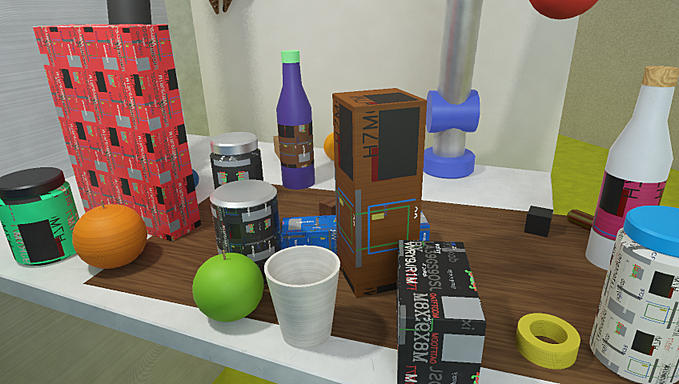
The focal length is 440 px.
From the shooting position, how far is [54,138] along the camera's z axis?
819 mm

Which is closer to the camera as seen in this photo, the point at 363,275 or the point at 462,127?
the point at 363,275

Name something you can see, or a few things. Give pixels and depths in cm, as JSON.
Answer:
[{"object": "box", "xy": [437, 314], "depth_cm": 34.4}, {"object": "jar", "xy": [38, 215], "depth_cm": 53.5}, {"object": "bottle", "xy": [295, 126], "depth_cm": 72.8}]

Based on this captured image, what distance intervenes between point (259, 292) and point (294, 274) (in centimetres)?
4.0

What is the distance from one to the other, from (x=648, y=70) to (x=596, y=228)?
18.4 cm

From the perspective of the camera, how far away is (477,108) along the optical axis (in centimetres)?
76.0

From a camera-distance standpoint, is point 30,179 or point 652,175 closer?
point 652,175

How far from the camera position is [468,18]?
2.251 ft

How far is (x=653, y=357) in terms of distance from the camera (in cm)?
34.9

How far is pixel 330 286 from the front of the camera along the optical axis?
15.36 inches

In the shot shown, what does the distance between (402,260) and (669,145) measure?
1.037 ft

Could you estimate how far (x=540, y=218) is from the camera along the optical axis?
23.29 inches

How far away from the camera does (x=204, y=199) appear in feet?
2.435

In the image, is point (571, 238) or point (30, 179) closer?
point (30, 179)

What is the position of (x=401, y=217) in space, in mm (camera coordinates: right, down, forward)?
(65, 27, 461)

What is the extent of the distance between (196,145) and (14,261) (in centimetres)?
51.2

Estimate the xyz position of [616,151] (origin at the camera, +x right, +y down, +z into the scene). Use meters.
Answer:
(0.307, -0.045, 0.484)

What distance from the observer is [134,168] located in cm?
59.1
